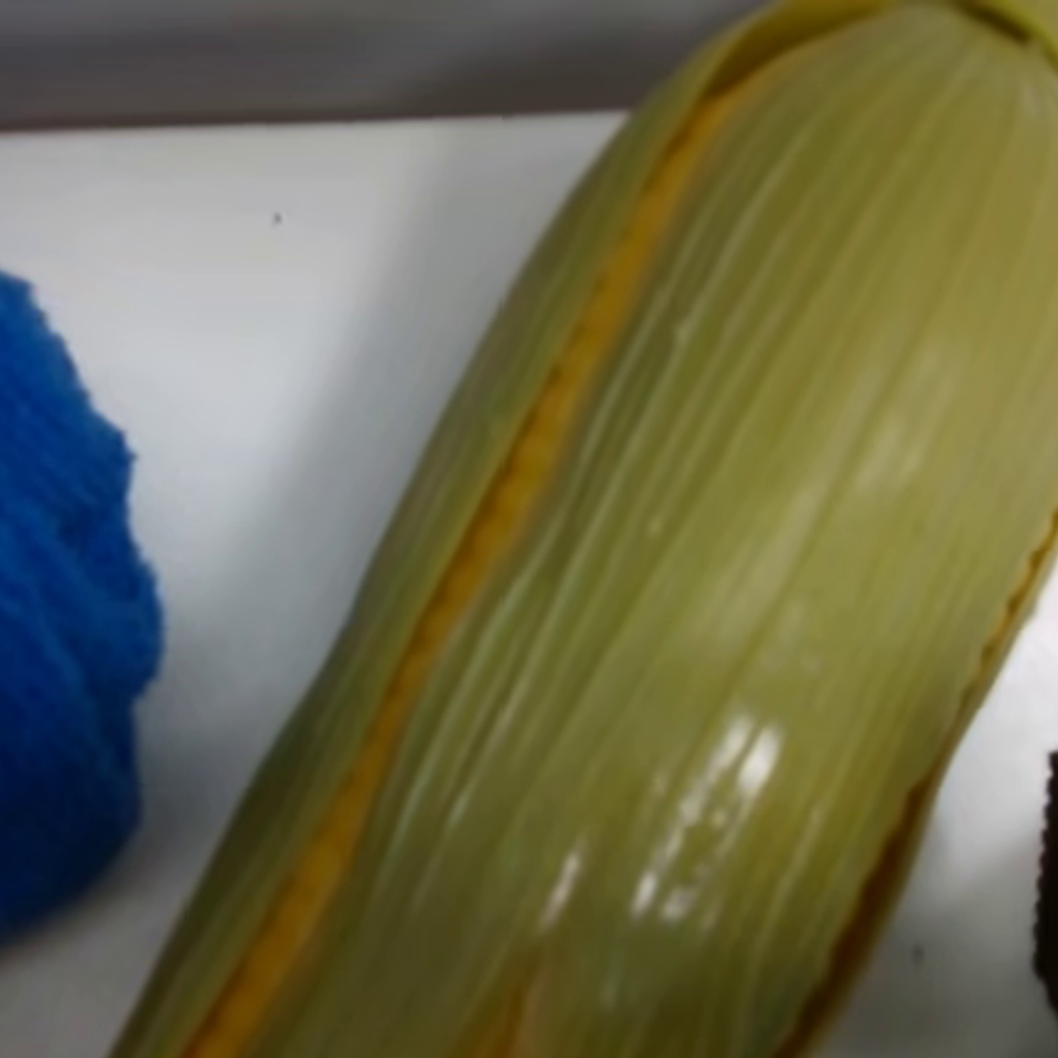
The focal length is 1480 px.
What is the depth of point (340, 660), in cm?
11.1
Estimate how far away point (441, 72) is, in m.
0.17
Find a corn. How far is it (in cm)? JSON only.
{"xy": [700, 618], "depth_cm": 9.6}
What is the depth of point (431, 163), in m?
0.15
